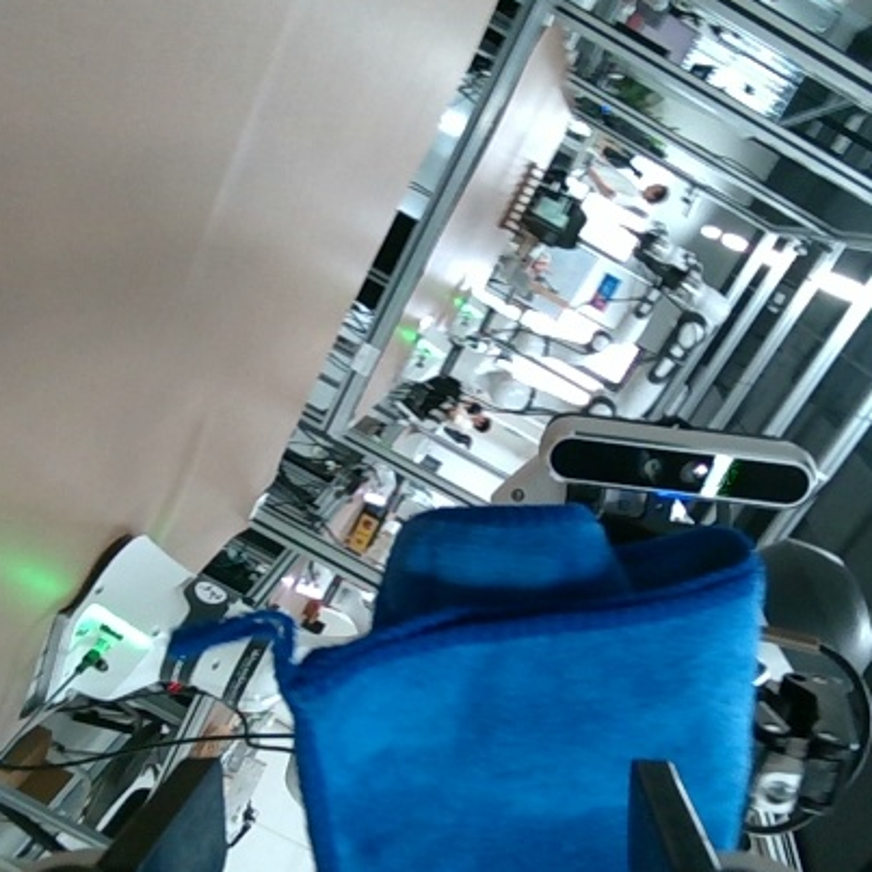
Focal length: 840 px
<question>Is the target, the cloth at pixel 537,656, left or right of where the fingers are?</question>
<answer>right</answer>
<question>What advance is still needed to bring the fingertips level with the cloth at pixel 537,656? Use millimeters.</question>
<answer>34 millimeters</answer>
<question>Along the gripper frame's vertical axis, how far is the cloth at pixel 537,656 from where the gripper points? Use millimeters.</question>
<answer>up: 24 millimeters</answer>
